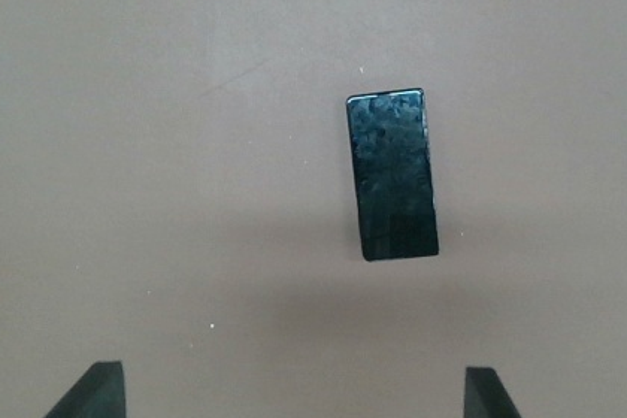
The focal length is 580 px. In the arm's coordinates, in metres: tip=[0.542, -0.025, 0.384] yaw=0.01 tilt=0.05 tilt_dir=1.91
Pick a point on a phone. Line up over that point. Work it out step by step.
Phone: at (393, 176)
Where the gripper would land: (329, 205)
Error right in the picture ≈ 0.060 m
Error up in the picture ≈ 0.026 m
Picture right, in the arm's axes = (cos(yaw), sin(yaw)) = (cos(0.01), sin(0.01)) = (1.000, 0.010)
Picture up, in the arm's axes = (-sin(yaw), cos(yaw)) = (-0.010, 1.000)
Move = error right · picture right + error up · picture up = 0.060 · (1.000, 0.010) + 0.026 · (-0.010, 1.000) = (0.060, 0.027) m
Goal = tip + move = (0.542, -0.025) + (0.060, 0.027) = (0.602, 0.002) m
Distance to move = √(0.060² + 0.027²) = 0.066 m
Lined up before moving (within 0.02 m)? 0.066 ≥ 0.02, so no
